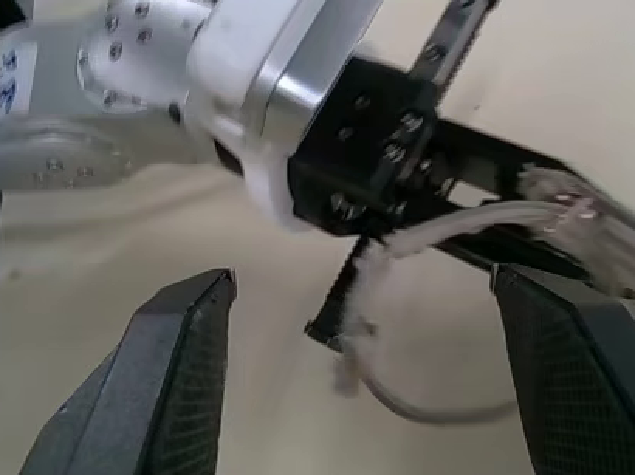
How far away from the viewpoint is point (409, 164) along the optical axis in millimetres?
154

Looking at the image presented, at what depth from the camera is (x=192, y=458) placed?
0.230 ft

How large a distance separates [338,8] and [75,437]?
0.350 feet

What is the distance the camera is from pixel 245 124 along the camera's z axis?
150 mm

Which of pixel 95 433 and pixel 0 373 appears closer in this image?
pixel 95 433

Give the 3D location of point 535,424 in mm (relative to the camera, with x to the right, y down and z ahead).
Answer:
(30, 26, 84)

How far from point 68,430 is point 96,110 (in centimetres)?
17.0

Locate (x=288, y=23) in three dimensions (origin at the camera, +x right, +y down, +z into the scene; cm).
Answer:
(-0.6, -4.6, 13.1)

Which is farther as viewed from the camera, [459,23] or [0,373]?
[0,373]

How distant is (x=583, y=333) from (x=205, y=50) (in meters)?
0.099

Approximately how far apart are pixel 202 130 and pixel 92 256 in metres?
0.121

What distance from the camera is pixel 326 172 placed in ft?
0.499

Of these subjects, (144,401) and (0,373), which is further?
(0,373)

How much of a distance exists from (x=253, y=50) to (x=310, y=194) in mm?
45

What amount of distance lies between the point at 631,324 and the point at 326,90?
0.284 ft

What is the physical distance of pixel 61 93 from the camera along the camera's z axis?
0.218 metres

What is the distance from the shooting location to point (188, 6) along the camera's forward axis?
0.642 feet

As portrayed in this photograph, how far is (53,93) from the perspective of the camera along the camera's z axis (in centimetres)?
21.9

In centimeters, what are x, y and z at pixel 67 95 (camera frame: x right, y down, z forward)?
(-8.8, -5.0, 21.7)

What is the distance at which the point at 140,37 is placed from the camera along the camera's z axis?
202mm

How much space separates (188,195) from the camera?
11.62 inches

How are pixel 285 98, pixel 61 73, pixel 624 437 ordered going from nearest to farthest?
1. pixel 624 437
2. pixel 285 98
3. pixel 61 73

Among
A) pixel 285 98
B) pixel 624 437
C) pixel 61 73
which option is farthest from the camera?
pixel 61 73
